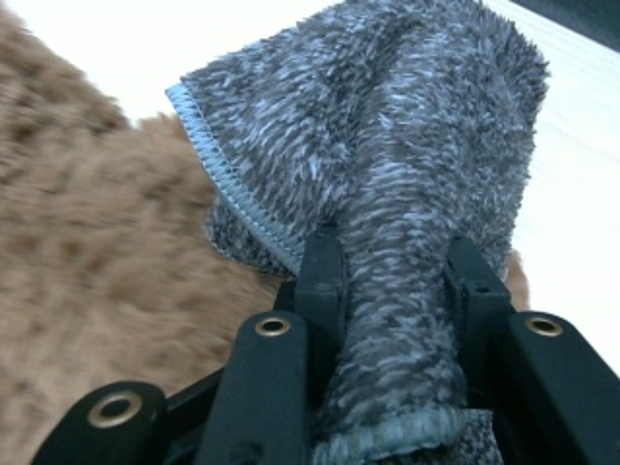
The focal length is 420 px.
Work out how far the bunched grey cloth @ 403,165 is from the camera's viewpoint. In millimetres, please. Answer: It's about 96 mm away.
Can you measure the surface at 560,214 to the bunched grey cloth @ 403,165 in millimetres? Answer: I'd say 229 mm.
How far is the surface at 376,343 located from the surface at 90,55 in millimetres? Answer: I'd say 302 mm.
